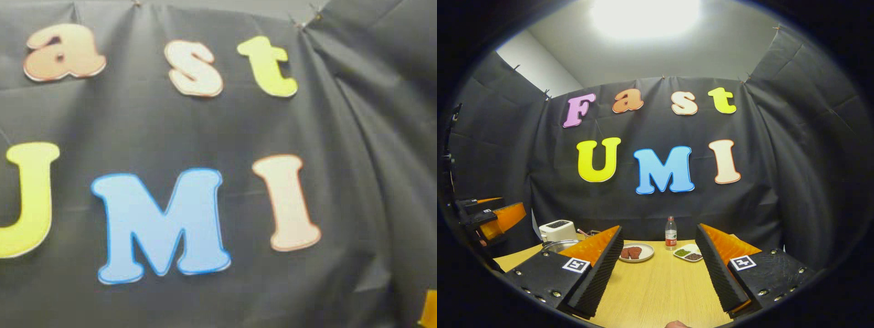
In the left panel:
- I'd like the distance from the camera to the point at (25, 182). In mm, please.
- Around 805 millimetres.
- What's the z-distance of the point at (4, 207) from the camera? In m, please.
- Around 0.769 metres.
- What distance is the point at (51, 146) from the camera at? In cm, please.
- Around 87.3 centimetres.
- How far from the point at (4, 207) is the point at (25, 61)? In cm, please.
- Around 55.5 centimetres.
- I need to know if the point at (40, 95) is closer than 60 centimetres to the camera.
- No.
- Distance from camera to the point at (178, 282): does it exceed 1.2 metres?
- No.
